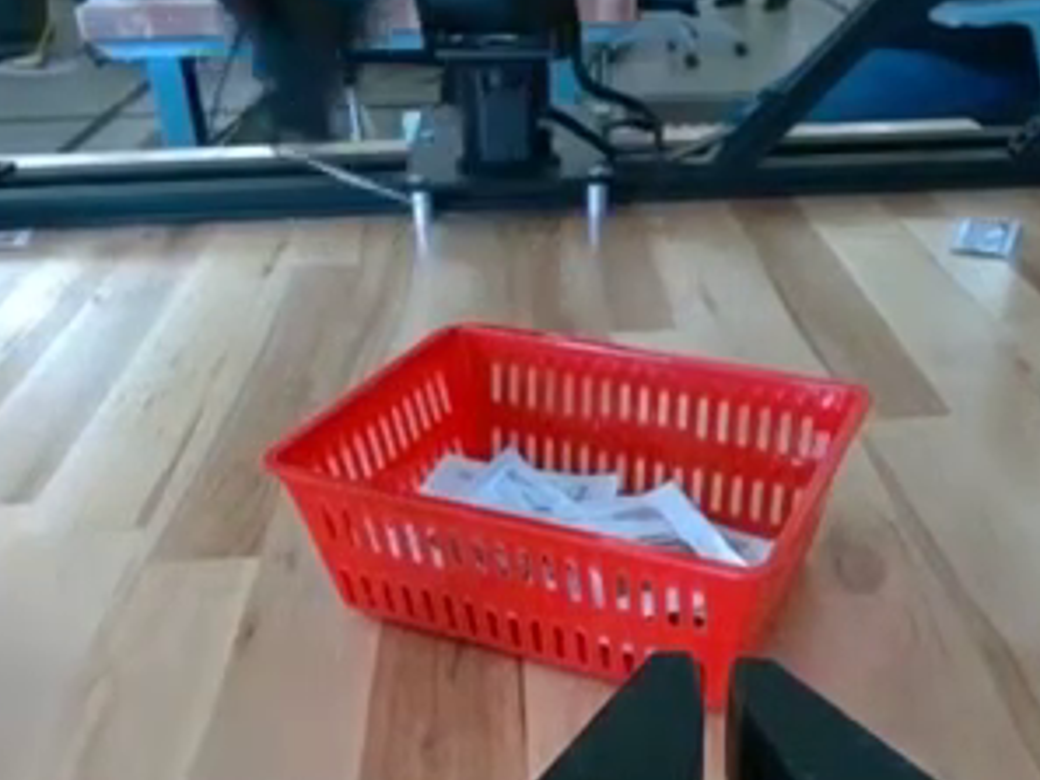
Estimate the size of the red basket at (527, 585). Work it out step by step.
Physical size: about 15.4 cm
Opposite edges: (292, 436), (806, 548)
Apparent size = sqrt((806 - 292)^2 + (548 - 436)^2) = 526 px
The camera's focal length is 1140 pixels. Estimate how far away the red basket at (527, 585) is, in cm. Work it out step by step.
Distance = focal length * physical size / apparent size = 1140 * 15.4 / 526 = 33.4 cm
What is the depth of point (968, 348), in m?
0.52
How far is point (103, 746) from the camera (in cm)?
30.4
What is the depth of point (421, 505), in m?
0.30
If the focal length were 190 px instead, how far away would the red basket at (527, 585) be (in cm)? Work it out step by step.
Distance = focal length * physical size / apparent size = 190 * 15.4 / 526 = 5.6 cm
